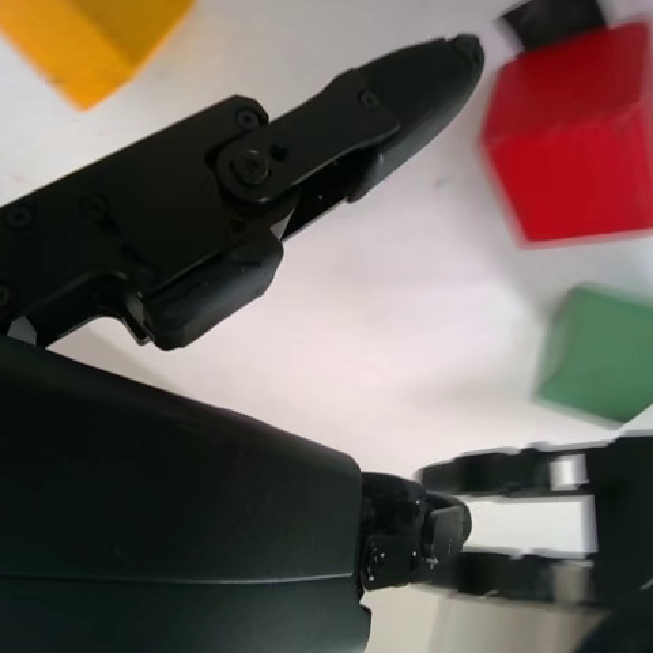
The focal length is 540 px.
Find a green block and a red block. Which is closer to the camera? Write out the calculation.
Green block: at (603, 363), depth ≈ 25.4 cm
Red block: at (573, 136), depth ≈ 15.0 cm
Comparison: 15.0 < 25.4
Closer: red block
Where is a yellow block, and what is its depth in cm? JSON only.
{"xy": [90, 46], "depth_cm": 19.2}
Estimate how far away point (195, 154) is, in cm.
8.5
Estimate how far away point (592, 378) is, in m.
0.256
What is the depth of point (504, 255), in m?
0.269
